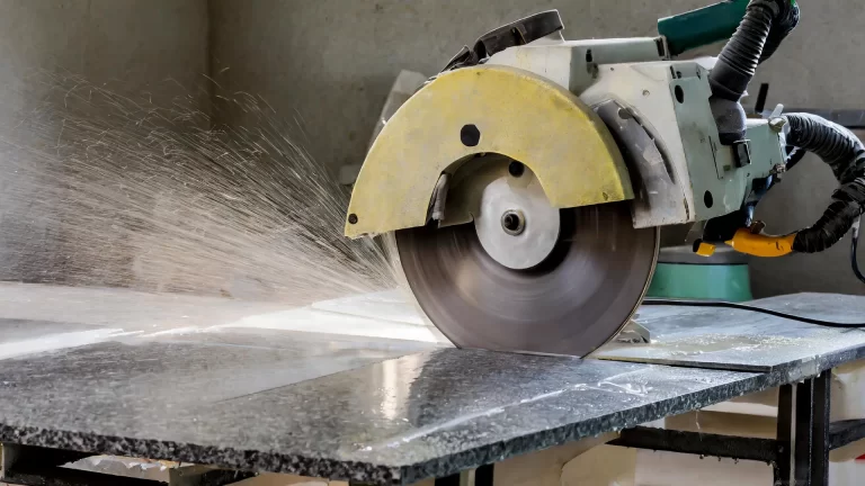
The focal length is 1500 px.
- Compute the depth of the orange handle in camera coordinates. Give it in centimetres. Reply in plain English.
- Roughly 208 centimeters from the viewpoint.
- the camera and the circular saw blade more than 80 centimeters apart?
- yes
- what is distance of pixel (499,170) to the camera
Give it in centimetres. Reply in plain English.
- Approximately 183 centimeters.
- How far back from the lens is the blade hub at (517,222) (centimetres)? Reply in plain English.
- The depth is 181 centimeters.
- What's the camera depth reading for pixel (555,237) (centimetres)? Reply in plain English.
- The camera is 179 centimeters from pixel (555,237).
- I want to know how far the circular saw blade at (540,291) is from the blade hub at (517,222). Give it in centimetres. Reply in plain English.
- Around 9 centimeters.
